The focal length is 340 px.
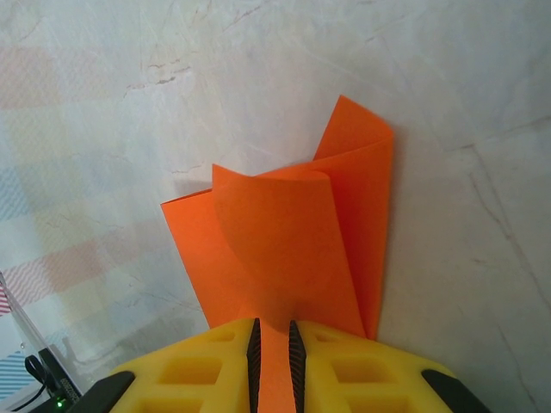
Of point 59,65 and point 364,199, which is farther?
point 59,65

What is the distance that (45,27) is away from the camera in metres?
0.139

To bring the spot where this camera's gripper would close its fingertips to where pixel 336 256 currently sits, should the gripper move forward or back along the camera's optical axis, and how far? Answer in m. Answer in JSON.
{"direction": "back", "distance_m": 0.020}

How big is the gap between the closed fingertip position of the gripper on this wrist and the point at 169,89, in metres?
0.076

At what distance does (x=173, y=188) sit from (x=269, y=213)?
4.6cm

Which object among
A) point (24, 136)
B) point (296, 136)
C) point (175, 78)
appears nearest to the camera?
point (296, 136)

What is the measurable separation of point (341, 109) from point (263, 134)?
0.070 ft

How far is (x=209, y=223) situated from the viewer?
0.099 meters

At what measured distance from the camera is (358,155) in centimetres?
6.2

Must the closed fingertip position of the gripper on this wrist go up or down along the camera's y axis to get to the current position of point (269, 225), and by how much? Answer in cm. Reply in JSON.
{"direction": "up", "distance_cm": 3.1}

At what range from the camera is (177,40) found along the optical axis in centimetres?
8.8

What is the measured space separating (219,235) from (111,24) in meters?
0.076

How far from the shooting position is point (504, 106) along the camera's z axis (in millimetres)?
48

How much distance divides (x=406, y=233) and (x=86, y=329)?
274 mm

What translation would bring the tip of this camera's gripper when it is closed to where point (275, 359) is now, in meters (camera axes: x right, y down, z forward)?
(0.000, 0.011, 0.010)

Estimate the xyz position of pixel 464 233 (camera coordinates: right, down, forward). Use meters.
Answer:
(0.032, 0.004, 0.056)

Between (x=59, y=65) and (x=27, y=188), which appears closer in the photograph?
(x=59, y=65)

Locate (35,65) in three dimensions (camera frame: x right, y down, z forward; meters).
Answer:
(-0.113, -0.068, 0.160)

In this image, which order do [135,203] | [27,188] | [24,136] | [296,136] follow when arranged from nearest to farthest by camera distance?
[296,136] → [135,203] → [24,136] → [27,188]

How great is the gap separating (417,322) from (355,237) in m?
0.021

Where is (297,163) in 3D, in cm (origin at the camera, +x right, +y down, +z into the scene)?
(0.6, -1.0, 7.5)

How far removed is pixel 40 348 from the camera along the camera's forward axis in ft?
1.583

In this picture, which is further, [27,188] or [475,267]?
[27,188]

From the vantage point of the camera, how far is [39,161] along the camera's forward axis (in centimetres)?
20.5

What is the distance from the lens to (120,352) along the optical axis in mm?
216

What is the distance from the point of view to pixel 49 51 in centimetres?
14.4

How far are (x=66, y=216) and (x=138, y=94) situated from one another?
129 millimetres
